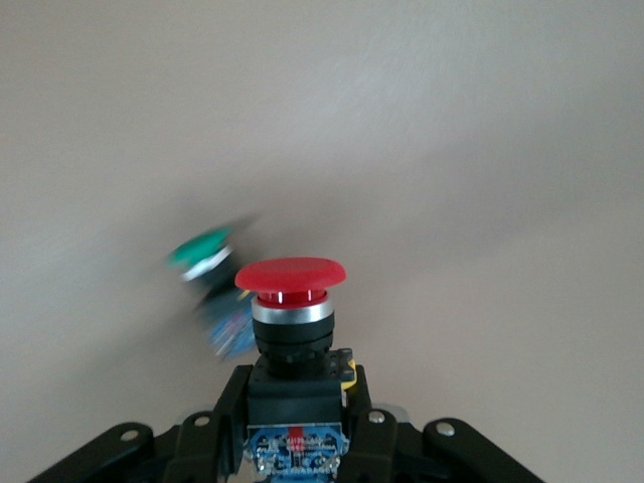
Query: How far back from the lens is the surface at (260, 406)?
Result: Roughly 12.9 centimeters.
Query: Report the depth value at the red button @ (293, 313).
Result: Roughly 12.9 centimeters.
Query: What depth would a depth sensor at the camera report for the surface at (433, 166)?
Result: Roughly 26.3 centimeters.
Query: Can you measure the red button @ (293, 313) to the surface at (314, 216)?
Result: Roughly 14.7 centimeters.
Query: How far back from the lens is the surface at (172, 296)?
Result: Roughly 28.1 centimeters.
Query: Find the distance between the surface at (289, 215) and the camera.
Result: Roughly 26.9 centimeters.
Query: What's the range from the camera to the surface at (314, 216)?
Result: Roughly 27.0 centimeters.
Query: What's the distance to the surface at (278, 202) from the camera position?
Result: Roughly 26.7 centimeters.
